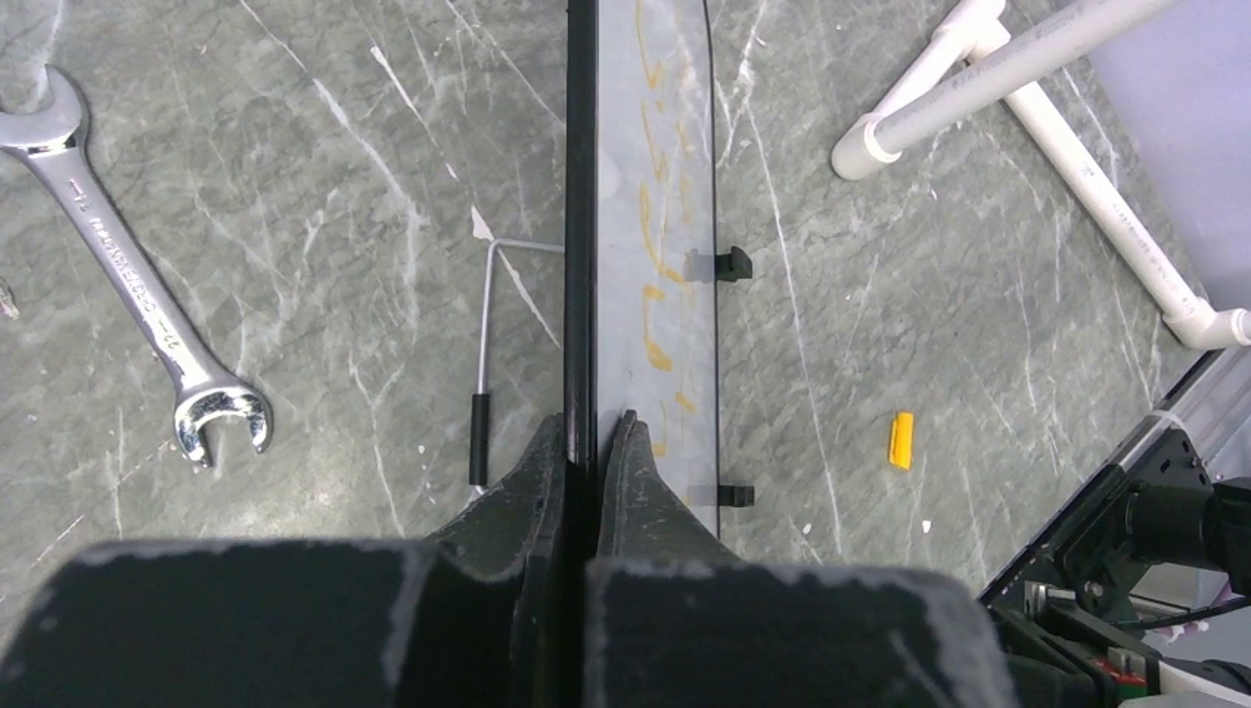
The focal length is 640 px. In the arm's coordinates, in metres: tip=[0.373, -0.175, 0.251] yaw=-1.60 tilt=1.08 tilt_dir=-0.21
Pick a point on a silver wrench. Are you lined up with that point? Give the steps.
Silver wrench: pixel (40, 136)
Where the gripper would land if lowered straight down: (482, 450)
Offset right in the image ≈ -0.225 m
Offset up in the image ≈ 0.149 m
Image right, in the arm's axes = (cos(yaw), sin(yaw)) = (cos(-1.60), sin(-1.60)) = (-0.029, -1.000)
Image up, in the arm's axes = (-sin(yaw), cos(yaw)) = (1.000, -0.029)
Move = offset right · image right + offset up · image up = -0.225 · (-0.029, -1.000) + 0.149 · (1.000, -0.029) = (0.156, 0.221) m
Target = tip + move = (0.373, -0.175) + (0.156, 0.221) = (0.529, 0.046) m
Distance to move = √(0.156² + 0.221²) = 0.271 m
Lined up (within 0.02 m)? 0.271 ≥ 0.02, so no
